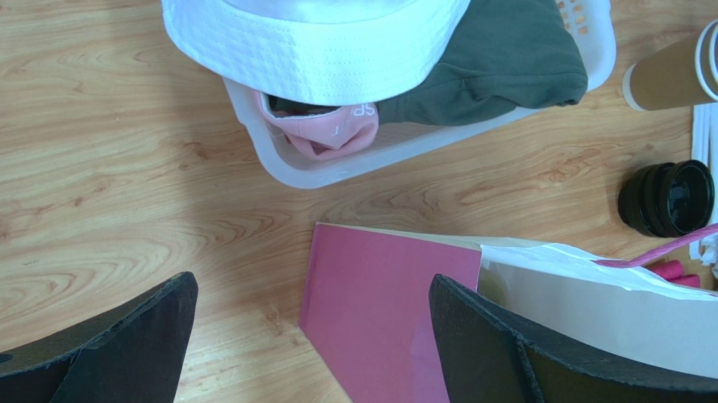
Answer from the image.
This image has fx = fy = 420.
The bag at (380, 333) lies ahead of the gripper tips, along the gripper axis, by 2.6 cm.
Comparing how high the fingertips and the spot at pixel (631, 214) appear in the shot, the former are lower.
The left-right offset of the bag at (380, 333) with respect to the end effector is 3.8 cm right.
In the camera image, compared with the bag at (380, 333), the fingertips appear higher.
